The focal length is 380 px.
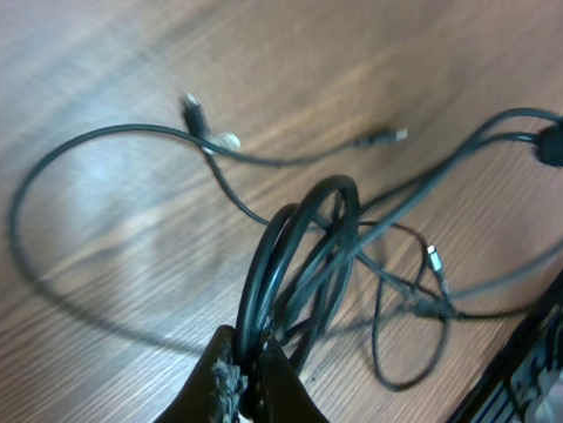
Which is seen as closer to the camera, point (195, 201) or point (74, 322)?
point (74, 322)

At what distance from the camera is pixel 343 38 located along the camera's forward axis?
12.82 inches

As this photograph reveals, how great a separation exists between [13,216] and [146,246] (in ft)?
0.260

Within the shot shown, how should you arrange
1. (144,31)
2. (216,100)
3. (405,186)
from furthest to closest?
(405,186) > (216,100) > (144,31)

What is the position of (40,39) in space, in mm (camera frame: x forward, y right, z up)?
(211, -142, 101)

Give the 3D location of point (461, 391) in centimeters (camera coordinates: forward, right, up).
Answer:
(43.5, 19.8, -19.9)

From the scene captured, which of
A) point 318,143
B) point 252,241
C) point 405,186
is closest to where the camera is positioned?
point 252,241

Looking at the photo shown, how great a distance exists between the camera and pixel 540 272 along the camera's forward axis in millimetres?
505

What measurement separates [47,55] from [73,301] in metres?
0.149

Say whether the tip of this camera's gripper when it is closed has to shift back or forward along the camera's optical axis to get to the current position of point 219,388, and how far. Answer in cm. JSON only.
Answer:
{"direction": "back", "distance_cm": 3.1}

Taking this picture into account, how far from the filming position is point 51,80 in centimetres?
21.5

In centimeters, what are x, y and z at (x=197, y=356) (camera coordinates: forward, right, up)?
(27.2, -6.1, -10.5)

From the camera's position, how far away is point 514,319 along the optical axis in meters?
0.481

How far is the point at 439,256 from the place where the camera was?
404 millimetres

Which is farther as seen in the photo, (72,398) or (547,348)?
(547,348)

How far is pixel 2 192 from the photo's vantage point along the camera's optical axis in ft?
0.674

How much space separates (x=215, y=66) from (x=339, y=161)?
12.9 cm

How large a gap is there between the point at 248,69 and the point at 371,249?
0.623 feet

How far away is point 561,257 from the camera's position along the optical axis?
0.530 m

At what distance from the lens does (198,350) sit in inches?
10.73

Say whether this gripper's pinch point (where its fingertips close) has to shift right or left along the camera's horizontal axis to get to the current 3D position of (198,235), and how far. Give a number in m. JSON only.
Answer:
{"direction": "left", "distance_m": 0.051}

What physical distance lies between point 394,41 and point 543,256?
347mm

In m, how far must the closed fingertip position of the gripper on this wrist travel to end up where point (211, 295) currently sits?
0.188

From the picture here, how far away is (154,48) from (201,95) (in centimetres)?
4.3

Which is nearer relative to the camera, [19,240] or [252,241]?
[19,240]

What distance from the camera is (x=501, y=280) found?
1.518ft

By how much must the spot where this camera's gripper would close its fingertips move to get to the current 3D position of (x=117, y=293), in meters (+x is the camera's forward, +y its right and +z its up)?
(0.146, -0.099, -0.020)
